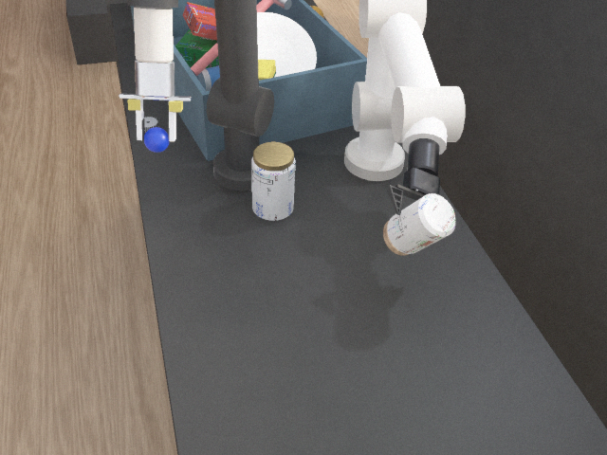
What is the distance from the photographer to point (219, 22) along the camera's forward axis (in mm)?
1138

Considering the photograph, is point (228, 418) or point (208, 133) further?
point (208, 133)

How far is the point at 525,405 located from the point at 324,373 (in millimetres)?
321

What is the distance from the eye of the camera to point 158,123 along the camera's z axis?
1.538 meters

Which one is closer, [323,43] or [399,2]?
[399,2]

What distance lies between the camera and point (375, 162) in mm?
1403

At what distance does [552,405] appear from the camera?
101.4 centimetres

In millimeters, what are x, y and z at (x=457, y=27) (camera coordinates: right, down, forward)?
(442, -572, 1835)

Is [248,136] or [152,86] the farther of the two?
[248,136]

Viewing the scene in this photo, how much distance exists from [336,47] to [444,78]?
52.8 cm

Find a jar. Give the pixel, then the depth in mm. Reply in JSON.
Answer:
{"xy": [419, 225], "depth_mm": 1026}

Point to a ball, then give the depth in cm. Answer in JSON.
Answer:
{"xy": [156, 139], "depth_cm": 100.2}

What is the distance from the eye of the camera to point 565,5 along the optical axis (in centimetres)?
138.0

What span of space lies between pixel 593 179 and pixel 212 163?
0.831 metres

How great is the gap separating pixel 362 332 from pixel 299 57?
760 millimetres

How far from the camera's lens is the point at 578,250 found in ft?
4.829

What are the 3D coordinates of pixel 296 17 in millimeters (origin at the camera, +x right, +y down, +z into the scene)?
(-19, -566, 1725)

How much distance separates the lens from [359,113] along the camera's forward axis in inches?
51.36

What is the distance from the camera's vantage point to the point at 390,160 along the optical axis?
1.410 meters
